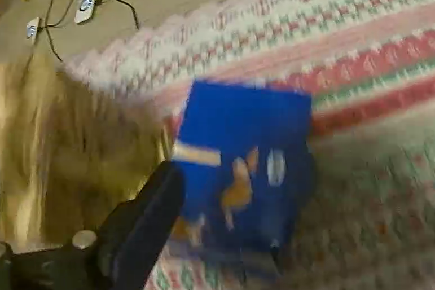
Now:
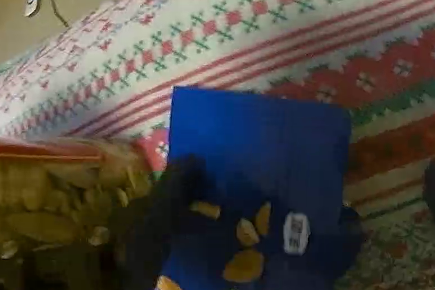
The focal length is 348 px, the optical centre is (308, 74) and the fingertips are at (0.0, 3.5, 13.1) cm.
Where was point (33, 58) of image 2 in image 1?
[72, 64]
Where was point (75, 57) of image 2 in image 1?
[118, 63]
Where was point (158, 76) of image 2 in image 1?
[189, 76]
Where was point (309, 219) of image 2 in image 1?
[284, 157]
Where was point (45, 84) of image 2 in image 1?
[88, 83]
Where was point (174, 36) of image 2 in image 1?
[202, 51]
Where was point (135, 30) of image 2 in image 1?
[172, 46]
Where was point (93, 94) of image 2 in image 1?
[134, 89]
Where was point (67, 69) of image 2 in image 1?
[111, 72]
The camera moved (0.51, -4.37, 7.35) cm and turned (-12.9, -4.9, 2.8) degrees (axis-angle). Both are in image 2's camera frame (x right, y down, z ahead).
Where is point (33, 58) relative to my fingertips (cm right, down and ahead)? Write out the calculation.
Same point in image 1: (72, 64)
Lens distortion: too large to triangulate
Depth by eye ≈ 17.6 cm
Right of the camera ≈ -18.2 cm
Down from the camera ≈ -1.1 cm
Offset = (right, down, depth) - fingertips = (-18.2, -1.1, 17.6) - (0.0, 3.5, 13.1) = (-18.2, -4.6, 4.5) cm
If I closed now, would that point be between the fingertips? no
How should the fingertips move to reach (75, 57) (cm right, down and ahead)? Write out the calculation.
Same point in image 1: (118, 63)
Lens distortion: too large to triangulate
Depth by eye ≈ 15.3 cm
Right of the camera ≈ -12.3 cm
Down from the camera ≈ -0.9 cm
Offset = (right, down, depth) - fingertips = (-12.3, -0.9, 15.3) - (0.0, 3.5, 13.1) = (-12.3, -4.4, 2.2) cm
If I closed now, would that point be between the fingertips? no
